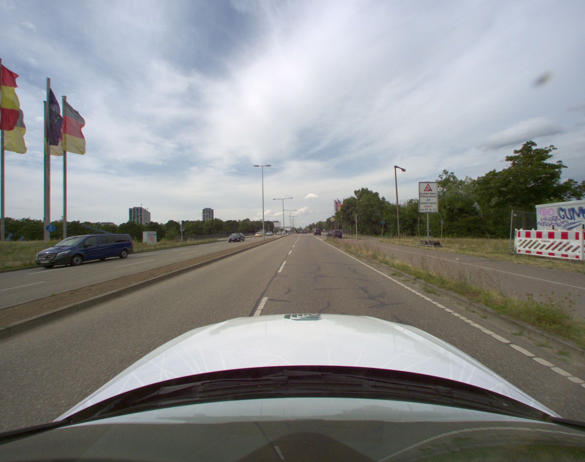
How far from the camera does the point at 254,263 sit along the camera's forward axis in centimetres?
1078

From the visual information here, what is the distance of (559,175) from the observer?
22.8 m

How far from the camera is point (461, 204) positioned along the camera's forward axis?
30.9 metres

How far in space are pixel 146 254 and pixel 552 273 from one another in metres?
23.9

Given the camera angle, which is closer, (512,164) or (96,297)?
(96,297)

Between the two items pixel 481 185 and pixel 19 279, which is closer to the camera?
pixel 19 279

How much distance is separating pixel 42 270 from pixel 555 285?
21081 mm

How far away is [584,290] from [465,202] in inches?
1370

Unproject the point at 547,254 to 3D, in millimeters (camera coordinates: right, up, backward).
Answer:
(9368, -865, -8009)

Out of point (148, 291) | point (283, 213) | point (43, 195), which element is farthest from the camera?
point (283, 213)

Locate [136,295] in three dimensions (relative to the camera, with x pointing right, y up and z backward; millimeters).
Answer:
(-3820, -1572, -5714)

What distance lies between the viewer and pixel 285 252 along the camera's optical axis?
15241 mm

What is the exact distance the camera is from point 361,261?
10.7 metres

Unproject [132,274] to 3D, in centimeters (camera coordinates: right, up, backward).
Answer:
(-622, -168, -903)

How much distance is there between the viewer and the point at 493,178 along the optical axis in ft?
83.0

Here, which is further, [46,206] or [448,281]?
[46,206]

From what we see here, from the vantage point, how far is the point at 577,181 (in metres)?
22.4

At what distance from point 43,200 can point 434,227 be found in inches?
2101

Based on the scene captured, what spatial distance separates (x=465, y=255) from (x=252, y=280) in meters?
9.32

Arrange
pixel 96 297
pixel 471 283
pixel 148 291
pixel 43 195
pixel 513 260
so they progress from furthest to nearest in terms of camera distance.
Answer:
pixel 43 195 > pixel 513 260 > pixel 148 291 > pixel 96 297 > pixel 471 283

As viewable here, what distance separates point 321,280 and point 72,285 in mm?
7988

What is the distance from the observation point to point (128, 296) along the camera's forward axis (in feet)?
18.5

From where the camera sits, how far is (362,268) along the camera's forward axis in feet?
28.5
